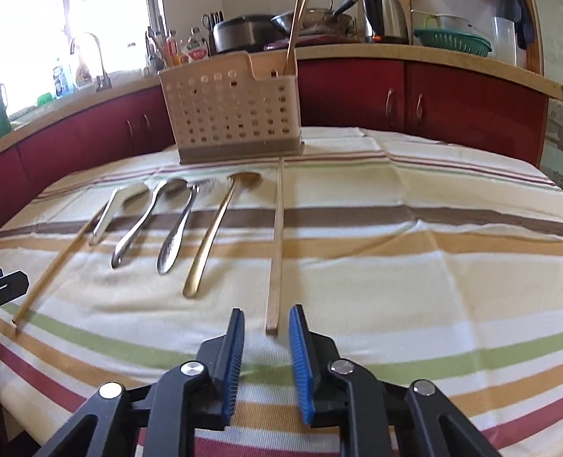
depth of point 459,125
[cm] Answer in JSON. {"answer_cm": 53.2}
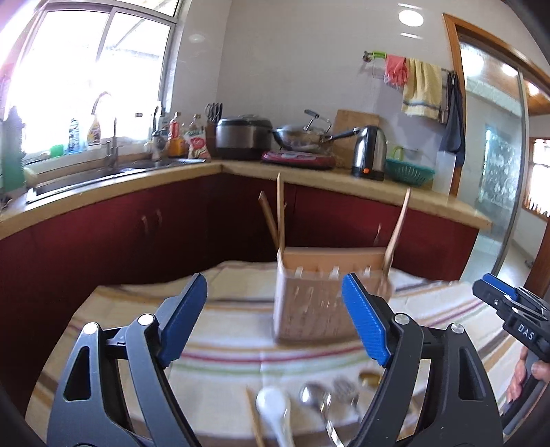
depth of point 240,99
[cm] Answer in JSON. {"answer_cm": 138.8}
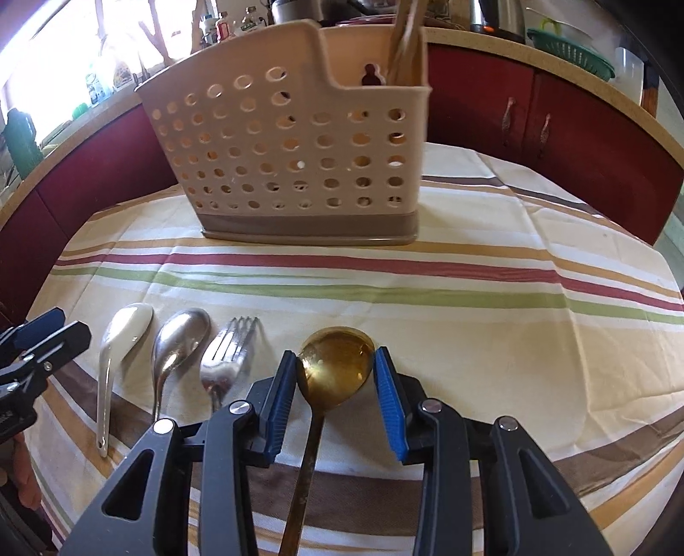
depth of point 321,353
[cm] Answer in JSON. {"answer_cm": 11.6}
